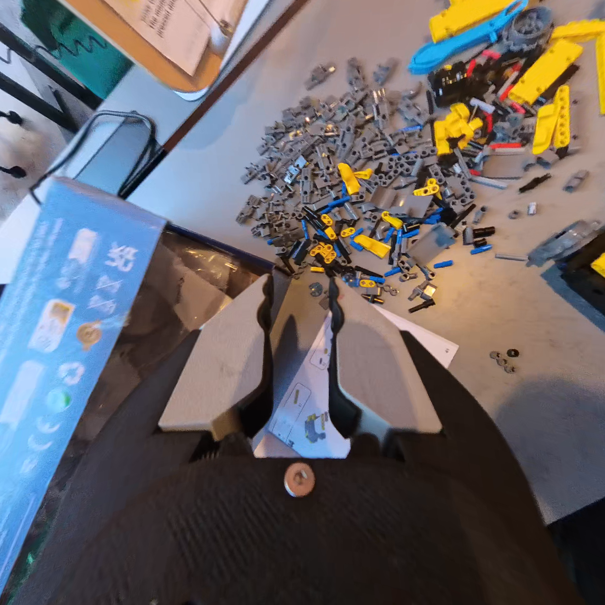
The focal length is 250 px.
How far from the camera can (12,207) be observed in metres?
1.57

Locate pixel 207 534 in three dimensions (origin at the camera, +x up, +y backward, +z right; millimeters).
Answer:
(-39, -43, -16)

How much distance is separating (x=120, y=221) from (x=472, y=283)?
0.915 feet

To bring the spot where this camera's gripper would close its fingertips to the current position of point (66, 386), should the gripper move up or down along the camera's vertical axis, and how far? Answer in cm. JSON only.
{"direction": "down", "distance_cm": 5.7}

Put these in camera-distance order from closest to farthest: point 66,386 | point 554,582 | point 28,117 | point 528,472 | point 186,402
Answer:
1. point 554,582
2. point 186,402
3. point 66,386
4. point 528,472
5. point 28,117

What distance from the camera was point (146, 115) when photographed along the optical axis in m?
0.39

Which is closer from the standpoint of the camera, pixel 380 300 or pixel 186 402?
pixel 186 402

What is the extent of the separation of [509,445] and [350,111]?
36.6cm

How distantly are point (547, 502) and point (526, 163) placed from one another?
29.4 cm

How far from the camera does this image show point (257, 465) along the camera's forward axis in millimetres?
52

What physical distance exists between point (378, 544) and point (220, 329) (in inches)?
2.92

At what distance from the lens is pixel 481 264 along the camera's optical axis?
242 millimetres

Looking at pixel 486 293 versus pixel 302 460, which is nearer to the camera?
pixel 302 460

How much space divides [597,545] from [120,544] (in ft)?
1.31

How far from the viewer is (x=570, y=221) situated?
22.4 cm

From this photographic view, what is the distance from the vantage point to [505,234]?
0.781 ft

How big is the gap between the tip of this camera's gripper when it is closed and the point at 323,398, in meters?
0.16

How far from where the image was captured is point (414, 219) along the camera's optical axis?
252mm

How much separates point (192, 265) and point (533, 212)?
32.9 centimetres

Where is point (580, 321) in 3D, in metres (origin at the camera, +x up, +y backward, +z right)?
(-0.016, -0.216, 0.237)

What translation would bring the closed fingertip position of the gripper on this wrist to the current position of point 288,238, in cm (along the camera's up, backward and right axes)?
(5.9, -14.1, -1.6)

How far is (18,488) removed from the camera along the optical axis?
12.6 centimetres

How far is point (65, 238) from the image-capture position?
12.2 centimetres

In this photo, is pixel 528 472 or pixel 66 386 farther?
pixel 528 472

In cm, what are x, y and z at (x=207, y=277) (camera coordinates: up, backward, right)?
(2.7, -27.5, -10.3)

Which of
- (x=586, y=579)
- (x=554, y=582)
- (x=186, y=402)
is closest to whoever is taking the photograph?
(x=554, y=582)

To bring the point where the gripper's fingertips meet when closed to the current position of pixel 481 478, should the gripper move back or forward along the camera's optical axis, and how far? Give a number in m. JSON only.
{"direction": "back", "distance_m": 0.099}
